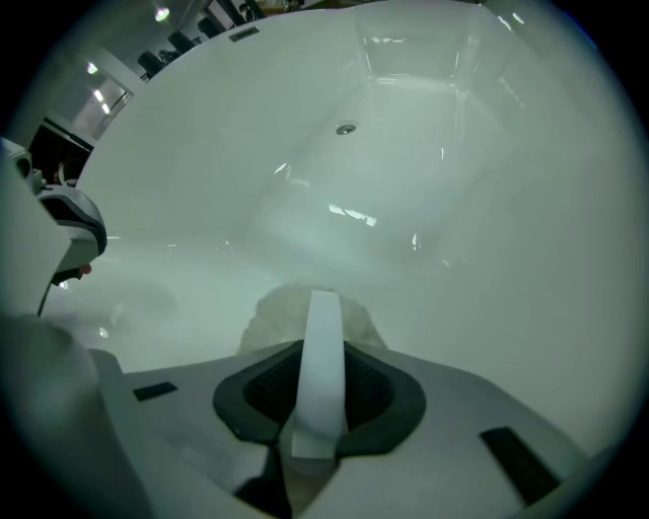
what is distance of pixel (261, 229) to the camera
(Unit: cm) 37.7 cm
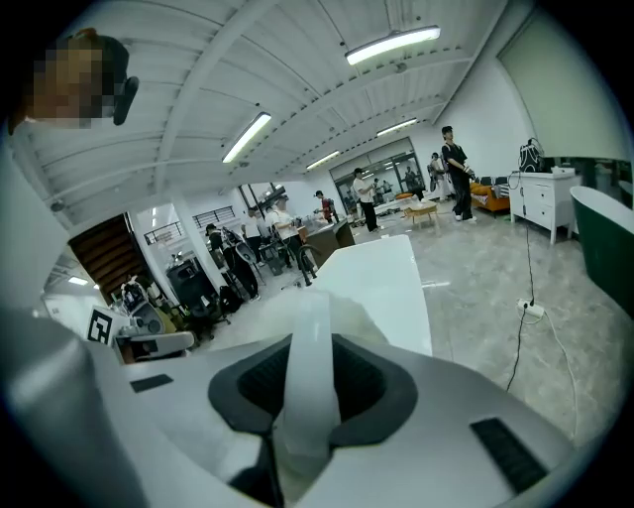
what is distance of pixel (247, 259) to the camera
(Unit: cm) 252.1 cm
